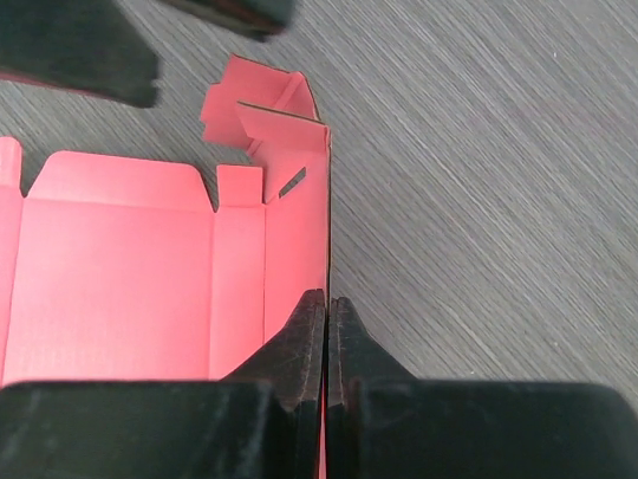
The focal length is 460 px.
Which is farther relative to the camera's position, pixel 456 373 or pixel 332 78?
pixel 332 78

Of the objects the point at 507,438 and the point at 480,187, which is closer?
the point at 507,438

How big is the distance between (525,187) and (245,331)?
0.165 meters

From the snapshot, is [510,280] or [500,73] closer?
[510,280]

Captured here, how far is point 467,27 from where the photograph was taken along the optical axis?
0.263 m

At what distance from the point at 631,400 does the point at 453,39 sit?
0.216 meters

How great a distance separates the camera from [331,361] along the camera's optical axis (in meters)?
0.091

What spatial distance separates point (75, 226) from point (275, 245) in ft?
0.287

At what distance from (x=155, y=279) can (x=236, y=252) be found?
3.8 cm

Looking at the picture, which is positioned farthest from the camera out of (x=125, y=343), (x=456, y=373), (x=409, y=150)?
(x=409, y=150)

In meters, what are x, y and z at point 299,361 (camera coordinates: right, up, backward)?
(-0.004, -0.024, -0.090)

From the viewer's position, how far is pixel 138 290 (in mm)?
206

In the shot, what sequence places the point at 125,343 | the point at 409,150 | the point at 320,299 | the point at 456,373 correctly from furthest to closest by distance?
the point at 409,150
the point at 456,373
the point at 125,343
the point at 320,299

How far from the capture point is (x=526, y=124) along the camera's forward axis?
0.837 ft

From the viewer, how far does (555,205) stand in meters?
0.247

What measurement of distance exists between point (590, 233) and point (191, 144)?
0.215 metres

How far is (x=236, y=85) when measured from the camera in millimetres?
161

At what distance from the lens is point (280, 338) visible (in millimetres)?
103

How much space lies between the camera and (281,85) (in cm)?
15.8

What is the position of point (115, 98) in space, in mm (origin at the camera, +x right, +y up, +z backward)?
(-46, 32, -107)

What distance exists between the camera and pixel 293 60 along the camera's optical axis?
24.4 centimetres

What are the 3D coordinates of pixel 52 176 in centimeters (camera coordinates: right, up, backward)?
(-11.6, 2.7, -20.4)

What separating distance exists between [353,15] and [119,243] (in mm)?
170
